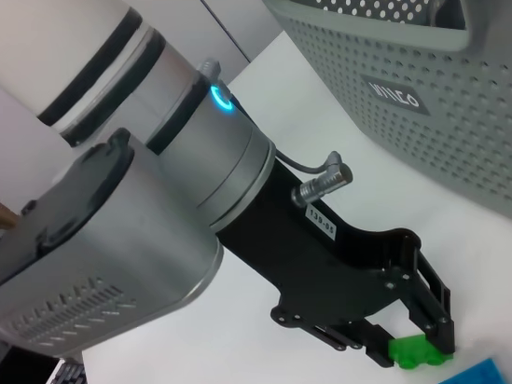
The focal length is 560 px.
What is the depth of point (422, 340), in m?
0.311
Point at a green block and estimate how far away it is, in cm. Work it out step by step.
Location: (410, 352)
Edges: (418, 336), (422, 363)
Span in pixels = √((422 − 418)² + (363 − 336)²) = 27 px
Actual span ≈ 1.5 cm
Distance = focal length × actual span / span in pixels = 560 × 1.5 / 27 = 31.1 cm
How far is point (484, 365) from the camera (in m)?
0.287
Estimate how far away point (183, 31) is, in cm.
75.1
